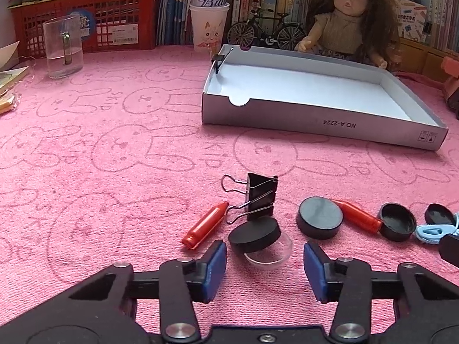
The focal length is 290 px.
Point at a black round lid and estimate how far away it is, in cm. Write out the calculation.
Position in the image: (319, 216)
Opposite edges: (298, 211), (339, 225)
Apparent span = √((339 − 298)² + (225 − 211)²) = 43 px
Real span ≈ 3.1 cm
Distance from the camera = focal length × real span / apparent span = 290 × 3.1 / 43 = 20.9 cm
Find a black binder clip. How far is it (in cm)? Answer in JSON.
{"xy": [261, 189], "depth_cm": 19.1}
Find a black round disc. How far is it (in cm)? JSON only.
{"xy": [435, 215], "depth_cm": 23.1}
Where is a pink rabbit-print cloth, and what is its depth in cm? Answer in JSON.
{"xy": [104, 166], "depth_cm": 22.8}
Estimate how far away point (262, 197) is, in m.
0.195
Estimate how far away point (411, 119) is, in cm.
39.9
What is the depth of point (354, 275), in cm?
9.0
